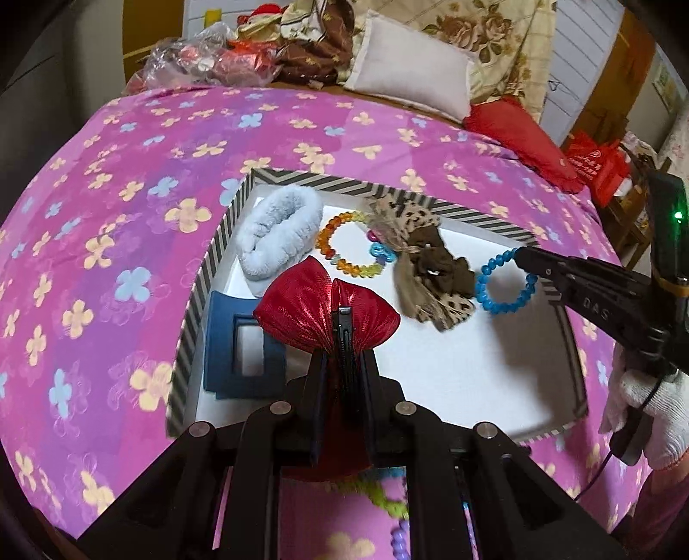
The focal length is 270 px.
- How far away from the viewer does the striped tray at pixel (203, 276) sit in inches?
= 6.1
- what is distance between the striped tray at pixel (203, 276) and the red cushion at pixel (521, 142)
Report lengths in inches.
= 31.4
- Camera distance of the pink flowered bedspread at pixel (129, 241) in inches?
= 7.5
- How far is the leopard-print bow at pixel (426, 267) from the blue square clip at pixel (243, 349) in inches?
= 5.8
